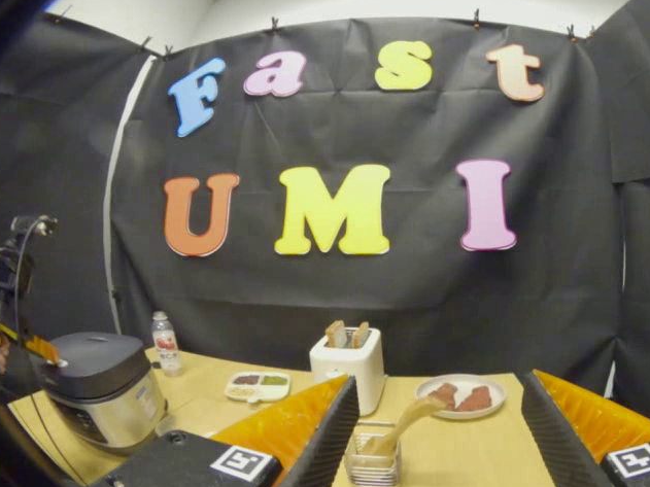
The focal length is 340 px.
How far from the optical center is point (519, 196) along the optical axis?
839 mm

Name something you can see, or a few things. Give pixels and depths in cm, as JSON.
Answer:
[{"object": "holder", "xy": [372, 465], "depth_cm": 34.0}, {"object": "spoon", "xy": [404, 419], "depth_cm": 37.0}]

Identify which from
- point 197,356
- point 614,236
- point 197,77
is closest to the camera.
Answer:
point 614,236

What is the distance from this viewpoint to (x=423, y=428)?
1.728ft

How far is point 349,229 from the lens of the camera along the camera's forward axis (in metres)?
0.992

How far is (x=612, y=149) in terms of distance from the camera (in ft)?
2.449

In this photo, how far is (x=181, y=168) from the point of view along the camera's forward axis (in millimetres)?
1106

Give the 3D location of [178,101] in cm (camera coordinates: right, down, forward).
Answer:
(-63.5, -61.4, 112.2)

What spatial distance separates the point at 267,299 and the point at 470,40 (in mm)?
1294

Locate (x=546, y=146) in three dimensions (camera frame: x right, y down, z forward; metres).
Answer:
(0.668, -0.362, 0.827)

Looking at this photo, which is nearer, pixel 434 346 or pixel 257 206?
pixel 434 346

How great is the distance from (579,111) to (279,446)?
4.183 ft

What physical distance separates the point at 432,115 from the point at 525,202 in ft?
1.458

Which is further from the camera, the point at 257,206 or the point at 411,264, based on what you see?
the point at 257,206

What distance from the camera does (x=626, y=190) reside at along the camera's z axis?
0.686 m

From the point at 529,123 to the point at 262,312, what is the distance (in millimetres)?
1113

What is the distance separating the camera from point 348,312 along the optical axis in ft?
3.181

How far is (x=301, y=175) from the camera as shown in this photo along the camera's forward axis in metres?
1.049
